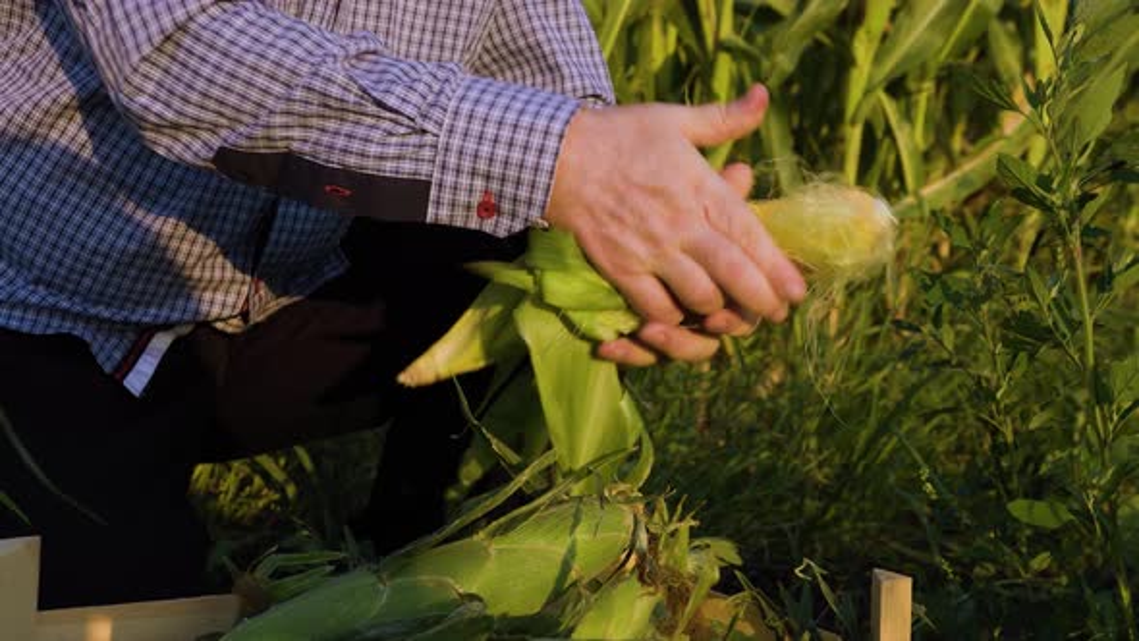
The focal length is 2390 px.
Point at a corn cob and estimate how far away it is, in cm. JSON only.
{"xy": [603, 311], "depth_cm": 136.8}
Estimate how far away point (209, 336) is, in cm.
155.3
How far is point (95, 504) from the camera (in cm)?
154.5
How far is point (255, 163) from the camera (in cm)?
130.3
